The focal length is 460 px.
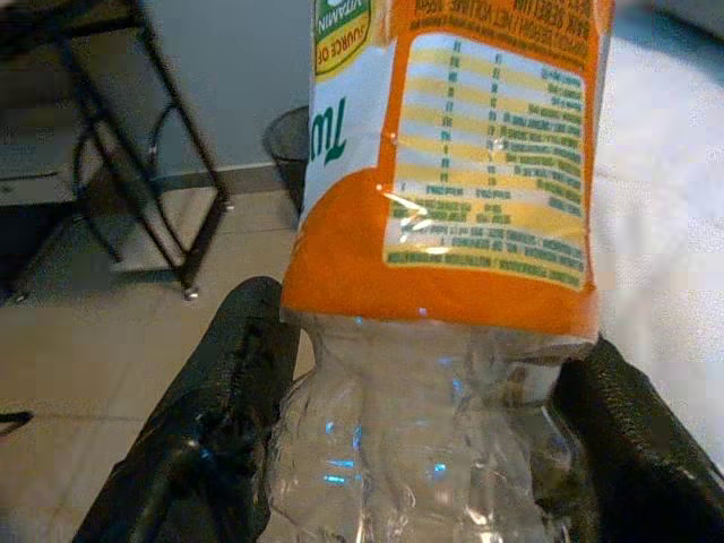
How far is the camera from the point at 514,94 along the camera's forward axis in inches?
2.53

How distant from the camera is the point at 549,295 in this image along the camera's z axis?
0.059 metres

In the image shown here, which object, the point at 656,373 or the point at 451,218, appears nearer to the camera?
the point at 451,218

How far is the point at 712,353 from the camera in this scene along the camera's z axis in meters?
0.246

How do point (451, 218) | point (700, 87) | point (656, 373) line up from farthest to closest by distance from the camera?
1. point (700, 87)
2. point (656, 373)
3. point (451, 218)

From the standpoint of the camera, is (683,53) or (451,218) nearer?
(451,218)

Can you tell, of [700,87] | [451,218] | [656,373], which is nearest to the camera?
[451,218]

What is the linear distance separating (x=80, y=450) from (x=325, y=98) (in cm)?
106.9

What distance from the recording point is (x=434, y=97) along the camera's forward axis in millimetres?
63

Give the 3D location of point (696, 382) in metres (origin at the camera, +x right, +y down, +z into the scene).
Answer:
(0.180, 0.061, 0.245)

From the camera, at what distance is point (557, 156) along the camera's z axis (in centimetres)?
6.4

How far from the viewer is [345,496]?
68mm

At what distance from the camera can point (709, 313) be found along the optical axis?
0.256 metres

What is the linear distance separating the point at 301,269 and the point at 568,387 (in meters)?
0.045

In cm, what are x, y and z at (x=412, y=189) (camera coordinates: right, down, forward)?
(0.7, -1.1, 6.1)

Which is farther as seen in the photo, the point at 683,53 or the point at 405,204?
the point at 683,53

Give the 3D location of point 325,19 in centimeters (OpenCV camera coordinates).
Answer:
(-0.6, -4.2, 7.6)

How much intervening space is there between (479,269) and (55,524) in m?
1.056

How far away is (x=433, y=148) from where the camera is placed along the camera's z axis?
0.062m

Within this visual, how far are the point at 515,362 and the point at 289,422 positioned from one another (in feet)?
0.116

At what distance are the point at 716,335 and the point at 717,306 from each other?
1.8 centimetres

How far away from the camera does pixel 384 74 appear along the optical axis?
2.56 inches
